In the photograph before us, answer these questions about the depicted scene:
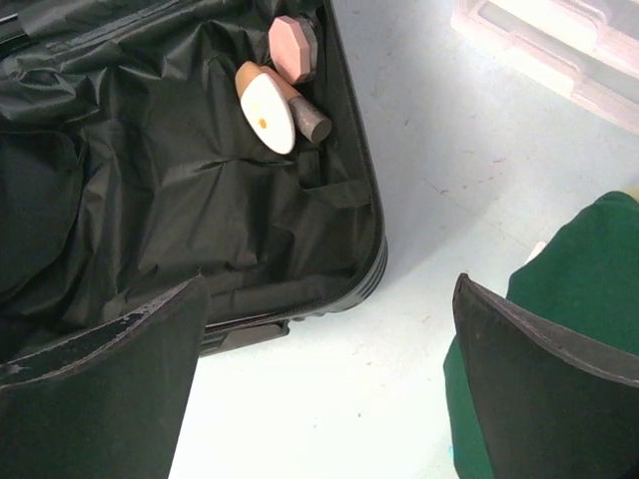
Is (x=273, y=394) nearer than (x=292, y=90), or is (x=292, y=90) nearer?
(x=273, y=394)

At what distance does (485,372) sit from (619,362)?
43 millimetres

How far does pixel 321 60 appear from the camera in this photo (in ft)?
1.415

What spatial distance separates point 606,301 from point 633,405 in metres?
0.194

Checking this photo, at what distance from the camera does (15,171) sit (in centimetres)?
49.6

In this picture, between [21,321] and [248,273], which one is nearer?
[248,273]

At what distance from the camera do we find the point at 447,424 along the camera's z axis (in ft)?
1.209

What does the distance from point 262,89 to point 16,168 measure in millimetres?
302

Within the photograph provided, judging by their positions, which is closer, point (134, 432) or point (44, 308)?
point (134, 432)

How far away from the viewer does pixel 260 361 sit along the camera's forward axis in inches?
16.76

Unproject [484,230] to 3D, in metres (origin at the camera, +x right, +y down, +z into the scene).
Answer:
(0.158, -0.009, 0.404)

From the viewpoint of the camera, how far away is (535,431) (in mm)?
88

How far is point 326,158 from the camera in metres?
0.455

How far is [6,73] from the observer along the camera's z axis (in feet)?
1.636

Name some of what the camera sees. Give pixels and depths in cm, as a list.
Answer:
- luggage (157, 180): 49.1 cm

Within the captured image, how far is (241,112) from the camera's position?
0.473 meters

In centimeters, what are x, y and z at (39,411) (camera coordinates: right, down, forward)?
(-4.1, 2.6, 6.5)

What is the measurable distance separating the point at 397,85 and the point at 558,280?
30.8cm
